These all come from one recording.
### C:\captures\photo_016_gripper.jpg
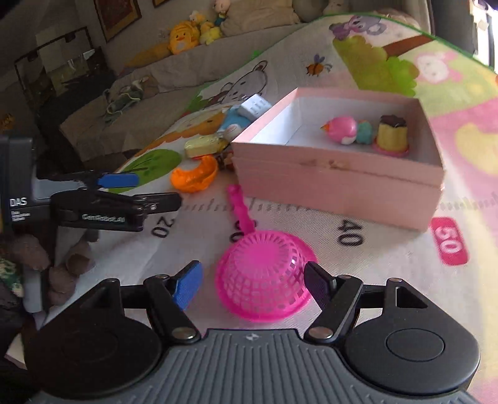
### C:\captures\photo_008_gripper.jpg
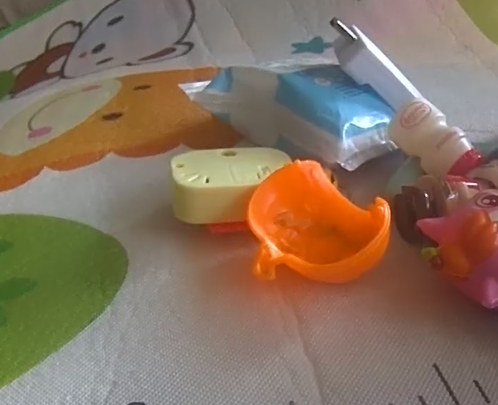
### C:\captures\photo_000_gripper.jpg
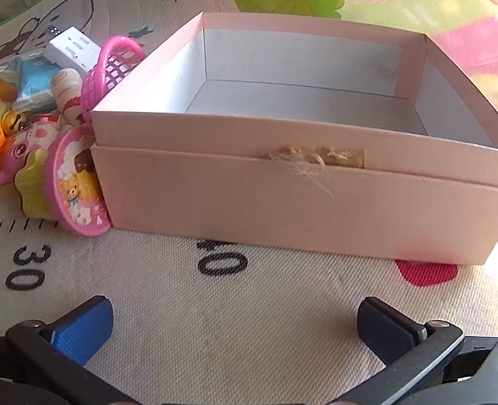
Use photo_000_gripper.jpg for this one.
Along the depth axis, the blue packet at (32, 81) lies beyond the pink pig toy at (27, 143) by 7.5 cm.
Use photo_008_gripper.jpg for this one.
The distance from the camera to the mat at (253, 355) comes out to 17.6 cm.
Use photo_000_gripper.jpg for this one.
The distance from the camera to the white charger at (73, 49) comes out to 28.5 cm.
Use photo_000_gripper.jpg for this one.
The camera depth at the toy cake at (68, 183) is 16.8 cm.
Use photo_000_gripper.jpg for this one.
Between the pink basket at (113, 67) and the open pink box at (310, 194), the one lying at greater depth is the pink basket.
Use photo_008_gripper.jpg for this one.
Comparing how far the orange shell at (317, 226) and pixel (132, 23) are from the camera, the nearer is the orange shell at (317, 226).
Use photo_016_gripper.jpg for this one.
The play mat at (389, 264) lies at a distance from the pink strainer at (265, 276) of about 11.2 cm.
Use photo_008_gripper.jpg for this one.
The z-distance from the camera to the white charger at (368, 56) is 25.6 cm.
